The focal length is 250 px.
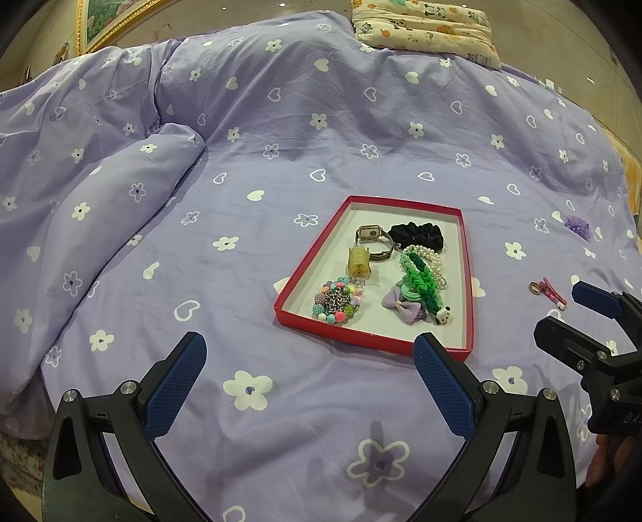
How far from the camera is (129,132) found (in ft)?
1.796

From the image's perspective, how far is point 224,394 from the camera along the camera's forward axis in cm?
18.7

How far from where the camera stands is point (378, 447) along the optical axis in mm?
139

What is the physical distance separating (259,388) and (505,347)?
0.257 metres

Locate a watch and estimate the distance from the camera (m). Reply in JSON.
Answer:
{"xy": [370, 237], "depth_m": 0.378}

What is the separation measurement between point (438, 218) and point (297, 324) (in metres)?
0.315

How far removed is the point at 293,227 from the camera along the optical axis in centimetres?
41.5

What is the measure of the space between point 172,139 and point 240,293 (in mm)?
517

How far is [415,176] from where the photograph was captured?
0.481m

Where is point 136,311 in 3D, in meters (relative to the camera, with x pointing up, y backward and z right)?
(-0.067, -0.286, -0.247)

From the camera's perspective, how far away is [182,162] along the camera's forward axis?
1.820 ft

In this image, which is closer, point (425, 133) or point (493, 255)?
point (493, 255)

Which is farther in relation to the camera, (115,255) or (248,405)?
(115,255)

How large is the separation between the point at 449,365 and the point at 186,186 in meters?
0.661

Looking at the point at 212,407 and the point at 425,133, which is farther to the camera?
the point at 425,133

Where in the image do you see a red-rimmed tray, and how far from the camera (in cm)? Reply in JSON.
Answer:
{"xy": [309, 270], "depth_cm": 33.1}

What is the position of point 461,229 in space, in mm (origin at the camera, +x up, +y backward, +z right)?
(56, -343, 245)

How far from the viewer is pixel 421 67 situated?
443 millimetres

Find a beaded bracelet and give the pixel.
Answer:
[335, 301]

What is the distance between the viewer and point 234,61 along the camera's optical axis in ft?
1.541
